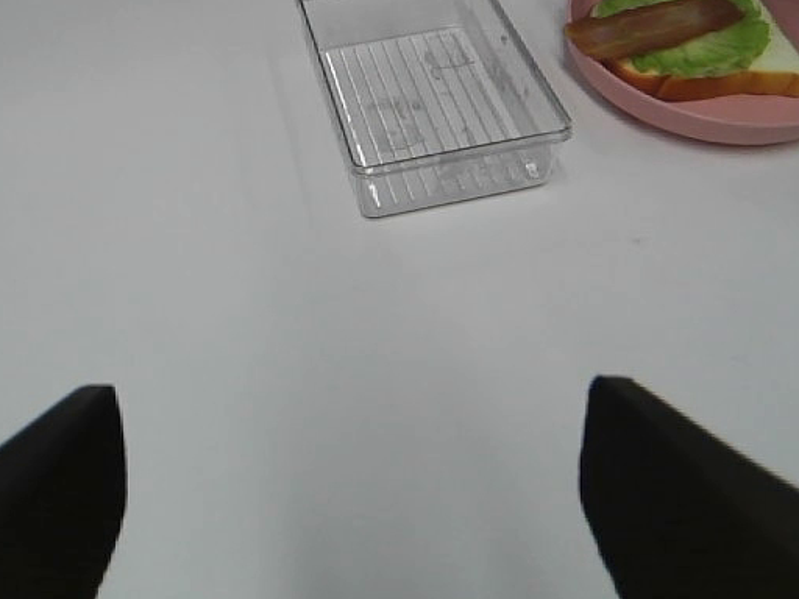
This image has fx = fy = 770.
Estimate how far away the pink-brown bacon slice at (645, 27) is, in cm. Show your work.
True size ≈ 11.7 cm
Opposite edges: (574, 45), (734, 6)
Size in the image = √((734 − 574)² + (45 − 6)²) = 165 px
Depth = focal length × true size / size in the image = 770 × 11.7 / 165 = 54.6 cm
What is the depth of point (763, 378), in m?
0.395
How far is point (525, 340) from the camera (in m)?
0.412
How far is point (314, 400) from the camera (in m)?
0.393
